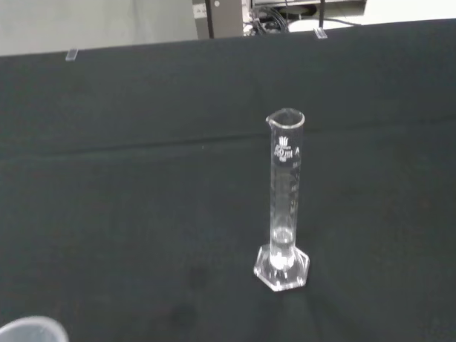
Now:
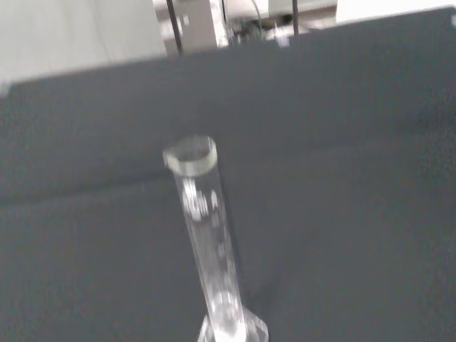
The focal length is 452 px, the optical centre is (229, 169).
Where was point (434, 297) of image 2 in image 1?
[438, 248]
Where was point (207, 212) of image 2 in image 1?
[291, 158]
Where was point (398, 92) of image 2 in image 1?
[421, 89]
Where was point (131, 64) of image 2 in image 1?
[185, 42]
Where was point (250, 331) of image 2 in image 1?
[297, 258]
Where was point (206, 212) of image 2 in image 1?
[290, 158]
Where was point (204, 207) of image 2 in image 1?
[290, 154]
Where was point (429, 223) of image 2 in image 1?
[439, 195]
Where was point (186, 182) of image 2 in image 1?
[281, 137]
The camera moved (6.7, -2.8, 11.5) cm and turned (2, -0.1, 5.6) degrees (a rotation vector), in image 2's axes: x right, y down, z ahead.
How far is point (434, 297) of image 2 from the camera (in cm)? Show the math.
Same point in image 1: (438, 248)
Lens distortion: small
Corrected for the turn = (438, 248) rotated by (-2, 0.1, -5.6) degrees = (448, 243)
Parallax in y = 243 - 297 = -54 px
Pixels from centre = 243 - 169 = 74 px
Depth = (focal length * move down - pixels from centre * move ahead) / parallax = (452 * (-2.8) - 74 * 11.5) / (-54) = (-1265.6 - 851) / (-54) = -2116.6 / (-54) = 39.2 cm
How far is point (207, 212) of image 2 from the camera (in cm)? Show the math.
Same point in image 1: (291, 158)
Lens distortion: small
Corrected for the turn = (291, 158) rotated by (-2, 0.1, -5.6) degrees = (291, 168)
Parallax in x = 291 - 207 = 84 px
Pixels from centre = 291 - 229 = 62 px
Depth = (focal length * move right - pixels from centre * move ahead) / parallax = (452 * 6.7 - 62 * 11.5) / 84 = (3028.4 - 713) / 84 = 2315.4 / 84 = 27.6 cm
